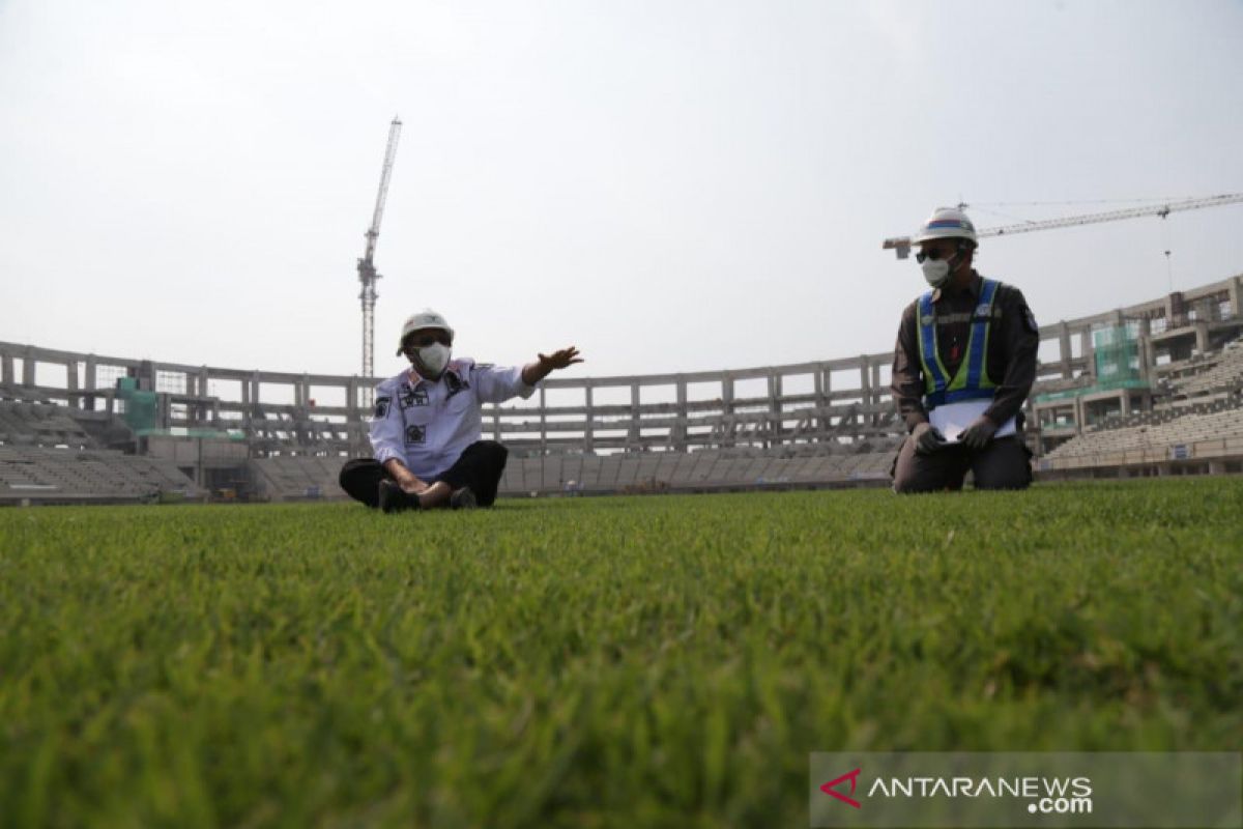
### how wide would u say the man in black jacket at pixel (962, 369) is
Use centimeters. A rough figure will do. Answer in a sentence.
Edge to edge, the man in black jacket at pixel (962, 369) spans 53 centimeters.

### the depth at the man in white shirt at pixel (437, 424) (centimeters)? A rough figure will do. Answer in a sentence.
The camera is separated from the man in white shirt at pixel (437, 424) by 435 centimeters.

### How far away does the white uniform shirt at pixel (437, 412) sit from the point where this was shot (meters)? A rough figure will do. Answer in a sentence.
The white uniform shirt at pixel (437, 412) sits 4.36 meters from the camera.

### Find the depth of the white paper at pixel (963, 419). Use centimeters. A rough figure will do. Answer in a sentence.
The z-distance from the camera to the white paper at pixel (963, 419) is 423 centimeters.

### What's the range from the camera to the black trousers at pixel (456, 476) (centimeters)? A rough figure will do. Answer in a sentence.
Relative to the camera, the black trousers at pixel (456, 476) sits at a depth of 422 centimeters.

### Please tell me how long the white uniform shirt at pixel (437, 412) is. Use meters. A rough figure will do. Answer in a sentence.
The longest side of the white uniform shirt at pixel (437, 412) is approximately 0.65 meters.

